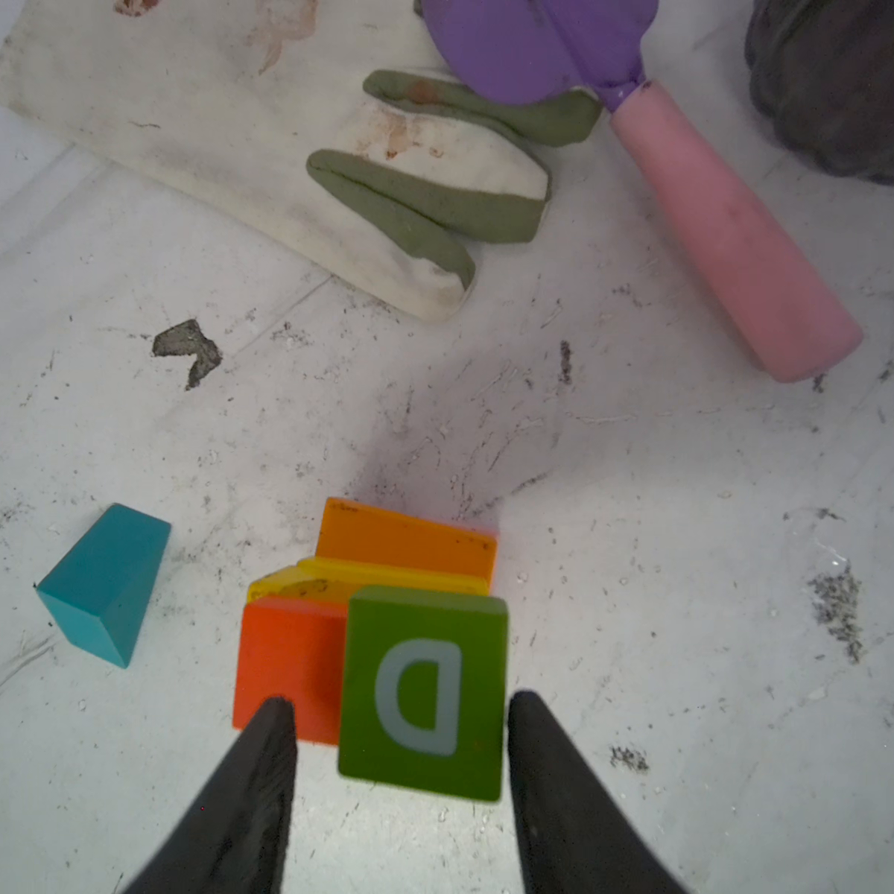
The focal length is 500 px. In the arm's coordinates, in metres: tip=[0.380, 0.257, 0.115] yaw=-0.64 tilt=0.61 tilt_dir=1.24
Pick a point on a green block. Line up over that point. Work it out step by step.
Green block: pixel (426, 644)
Going straight down, the gripper lands at: (390, 719)
Error right in the picture ≈ 0.008 m
Error up in the picture ≈ 0.015 m
Picture right, in the arm's axes = (cos(yaw), sin(yaw)) = (cos(-0.64), sin(-0.64)) = (0.802, -0.597)
Picture up, in the arm's axes = (-sin(yaw), cos(yaw)) = (0.597, 0.802)
Move = error right × picture right + error up × picture up = 0.008 × (0.802, -0.597) + 0.015 × (0.597, 0.802) = (0.015, 0.007) m
New position = tip + move = (0.380, 0.257) + (0.015, 0.007) = (0.395, 0.264) m
Distance to move = √(0.015² + 0.007²) = 0.017 m
Lined up before moving (within 0.02 m)? 0.017 < 0.02, so yes
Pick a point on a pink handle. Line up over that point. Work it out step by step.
Pink handle: pixel (793, 321)
Going straight down, the gripper lands at: (390, 719)
Error right in the picture ≈ 0.111 m
Error up in the picture ≈ 0.089 m
Picture right, in the arm's axes = (cos(yaw), sin(yaw)) = (cos(-0.64), sin(-0.64)) = (0.802, -0.597)
Picture up, in the arm's axes = (-sin(yaw), cos(yaw)) = (0.597, 0.802)
Move = error right × picture right + error up × picture up = 0.111 × (0.802, -0.597) + 0.089 × (0.597, 0.802) = (0.142, 0.005) m
New position = tip + move = (0.380, 0.257) + (0.142, 0.005) = (0.522, 0.262) m
Distance to move = √(0.142² + 0.005²) = 0.142 m
Lined up before moving (within 0.02 m)? 0.142 ≥ 0.02, so no
